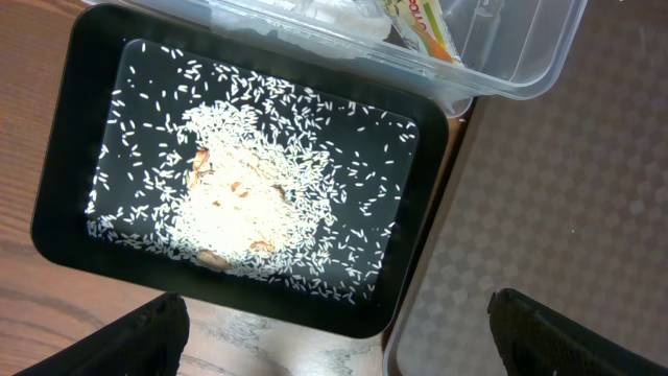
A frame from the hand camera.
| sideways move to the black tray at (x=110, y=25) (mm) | left 163 |
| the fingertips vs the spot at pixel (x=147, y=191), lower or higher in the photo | lower |
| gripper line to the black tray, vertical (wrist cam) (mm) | up 71 |
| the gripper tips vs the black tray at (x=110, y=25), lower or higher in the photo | lower |
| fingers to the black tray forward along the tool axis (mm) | 199 |
